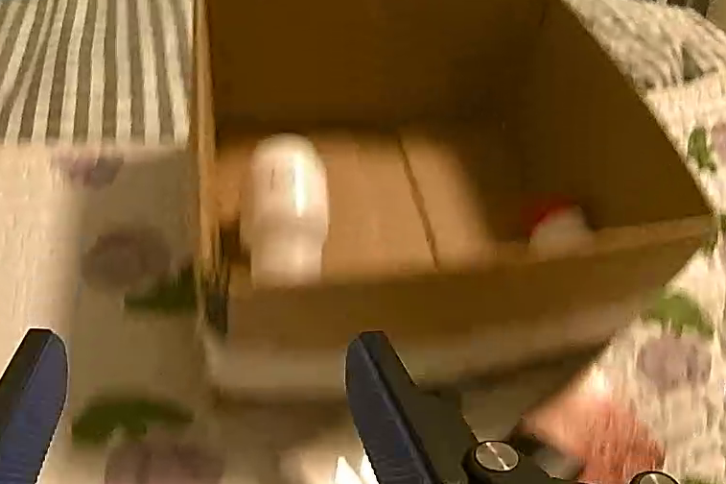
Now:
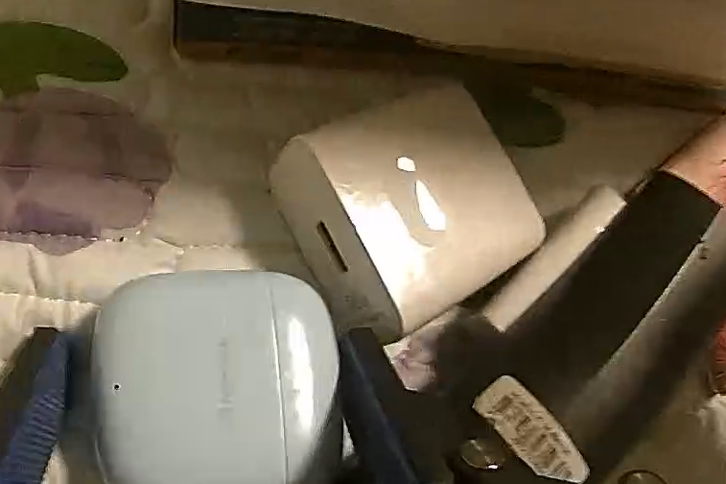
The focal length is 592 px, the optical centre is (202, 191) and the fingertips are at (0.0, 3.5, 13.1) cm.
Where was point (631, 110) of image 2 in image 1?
[520, 378]
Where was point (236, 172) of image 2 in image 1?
[259, 466]
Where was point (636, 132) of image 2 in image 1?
[525, 390]
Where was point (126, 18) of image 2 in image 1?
[187, 382]
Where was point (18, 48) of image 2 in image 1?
[129, 406]
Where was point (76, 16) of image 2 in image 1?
[157, 383]
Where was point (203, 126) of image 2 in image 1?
[239, 443]
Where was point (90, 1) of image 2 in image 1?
[164, 373]
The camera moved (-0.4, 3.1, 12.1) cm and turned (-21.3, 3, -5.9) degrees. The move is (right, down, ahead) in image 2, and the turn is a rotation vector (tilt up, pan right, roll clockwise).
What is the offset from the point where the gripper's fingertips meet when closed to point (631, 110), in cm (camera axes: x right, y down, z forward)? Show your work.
Match in image 1: (520, 378)
Lens distortion: too large to triangulate
Depth by eye: about 15.3 cm
Right of the camera: about 13.9 cm
Down from the camera: about -2.6 cm
Offset = (right, down, depth) - fingertips = (13.9, -2.6, 15.3) - (0.0, 3.5, 13.1) = (13.9, -6.1, 2.2) cm
Between the fingers? no
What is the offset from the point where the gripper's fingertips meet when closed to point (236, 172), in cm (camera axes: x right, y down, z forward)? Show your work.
Match in image 1: (259, 466)
Lens distortion: too large to triangulate
Depth by eye: about 13.7 cm
Right of the camera = (x - centre x) * depth / focal length = (236 - 202) * 13.7 / 592 = 0.8 cm
Down from the camera = (y - centre y) * depth / focal length = (172 - 191) * 13.7 / 592 = -0.4 cm
Offset = (right, down, depth) - fingertips = (0.8, -0.4, 13.7) - (0.0, 3.5, 13.1) = (0.8, -3.9, 0.6) cm
Between the fingers? no
